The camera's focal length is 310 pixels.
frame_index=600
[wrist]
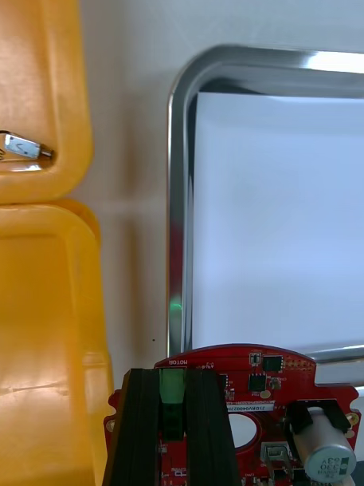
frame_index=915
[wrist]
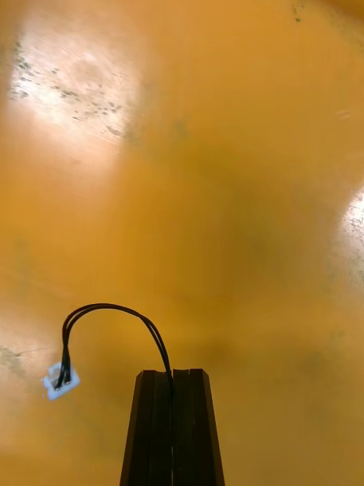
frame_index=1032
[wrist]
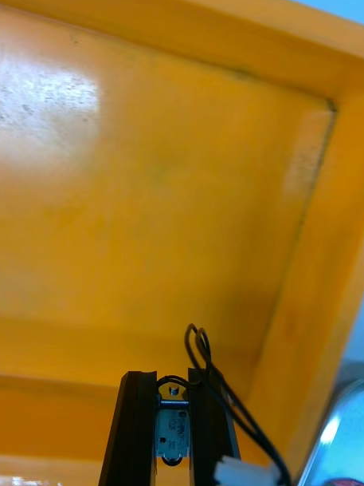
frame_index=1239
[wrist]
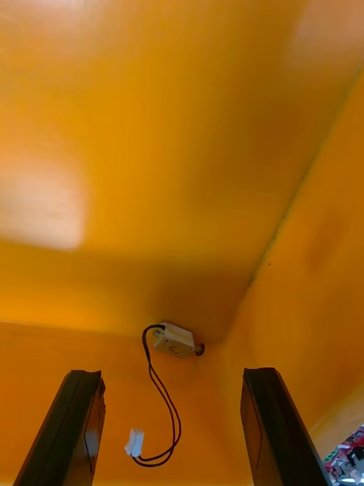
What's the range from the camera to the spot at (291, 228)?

Approx. 13.1 cm

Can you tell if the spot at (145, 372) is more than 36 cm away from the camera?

No

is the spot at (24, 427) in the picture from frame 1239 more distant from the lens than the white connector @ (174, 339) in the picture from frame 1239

No

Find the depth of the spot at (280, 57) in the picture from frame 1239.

Approx. 9.8 cm

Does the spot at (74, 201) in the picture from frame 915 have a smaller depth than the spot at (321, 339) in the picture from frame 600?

Yes

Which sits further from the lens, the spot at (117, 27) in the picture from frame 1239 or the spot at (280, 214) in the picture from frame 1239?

The spot at (280, 214) in the picture from frame 1239

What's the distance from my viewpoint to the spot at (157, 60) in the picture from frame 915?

Approx. 10.6 cm

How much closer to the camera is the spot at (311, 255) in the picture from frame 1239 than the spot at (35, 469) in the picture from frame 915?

2.5 cm

